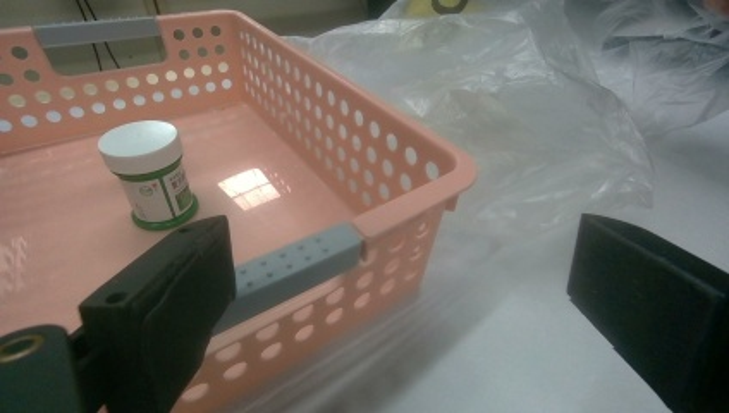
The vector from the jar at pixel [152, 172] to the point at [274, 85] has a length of 12.6 cm.
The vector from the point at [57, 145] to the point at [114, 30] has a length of 10.2 cm.
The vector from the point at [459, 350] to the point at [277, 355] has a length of 8.9 cm.
